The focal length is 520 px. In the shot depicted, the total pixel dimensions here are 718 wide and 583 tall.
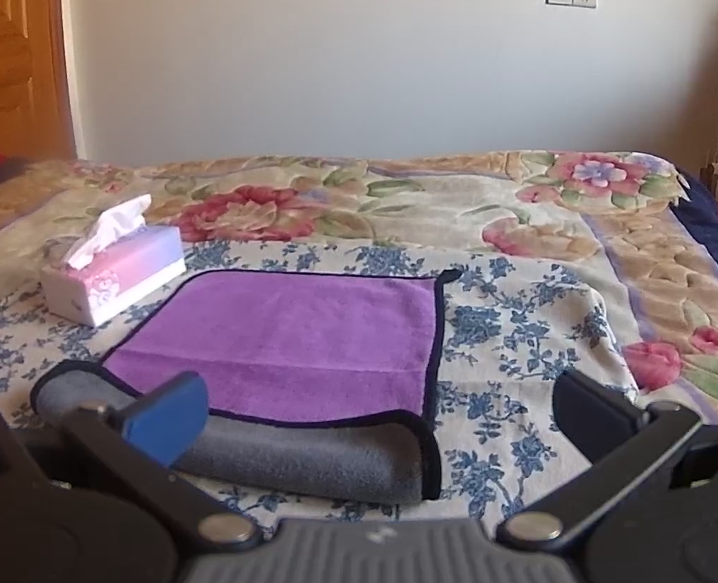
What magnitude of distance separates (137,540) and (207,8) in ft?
6.33

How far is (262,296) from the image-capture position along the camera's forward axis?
0.53 m

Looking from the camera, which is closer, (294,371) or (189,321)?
(294,371)

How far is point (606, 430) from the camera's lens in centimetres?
9.9

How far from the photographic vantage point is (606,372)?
0.39 meters

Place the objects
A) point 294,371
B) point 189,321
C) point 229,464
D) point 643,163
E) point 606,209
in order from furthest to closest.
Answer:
point 643,163, point 606,209, point 189,321, point 294,371, point 229,464

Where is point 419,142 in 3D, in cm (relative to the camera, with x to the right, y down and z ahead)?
(20.3, -49.9, 170.6)

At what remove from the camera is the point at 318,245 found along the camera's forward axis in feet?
2.09

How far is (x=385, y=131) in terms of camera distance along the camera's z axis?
5.612 feet

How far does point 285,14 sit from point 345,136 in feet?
1.57

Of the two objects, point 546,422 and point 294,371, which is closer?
point 546,422

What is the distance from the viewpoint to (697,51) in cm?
134.2

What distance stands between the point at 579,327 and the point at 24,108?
6.477 ft

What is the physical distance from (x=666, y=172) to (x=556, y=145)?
815 millimetres

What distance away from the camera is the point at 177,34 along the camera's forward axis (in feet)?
5.47

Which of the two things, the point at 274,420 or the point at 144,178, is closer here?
the point at 274,420

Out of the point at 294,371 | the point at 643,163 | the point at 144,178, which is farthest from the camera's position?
the point at 144,178

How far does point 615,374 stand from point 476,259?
0.802 feet

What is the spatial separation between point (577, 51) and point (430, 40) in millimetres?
484

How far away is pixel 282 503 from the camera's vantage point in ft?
0.96

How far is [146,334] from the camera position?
46.4 centimetres

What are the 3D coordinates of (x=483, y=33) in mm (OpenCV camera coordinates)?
(396, -820, 1492)

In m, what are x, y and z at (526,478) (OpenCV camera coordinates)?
(0.102, 0.118, 0.299)
